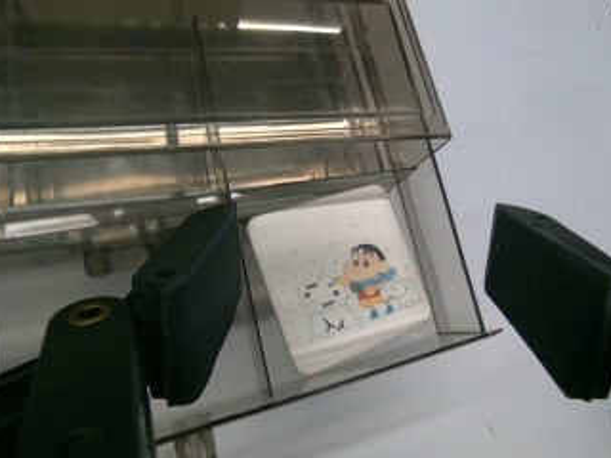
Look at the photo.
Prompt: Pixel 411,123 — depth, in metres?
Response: 0.141 m.

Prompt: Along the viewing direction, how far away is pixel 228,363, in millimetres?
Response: 202 mm.

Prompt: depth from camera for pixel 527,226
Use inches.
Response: 3.3 in.

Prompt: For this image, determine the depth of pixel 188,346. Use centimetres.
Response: 6.9 cm.

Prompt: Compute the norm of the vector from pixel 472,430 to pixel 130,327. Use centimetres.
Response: 22.2 cm.

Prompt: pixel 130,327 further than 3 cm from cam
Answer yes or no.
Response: Yes.

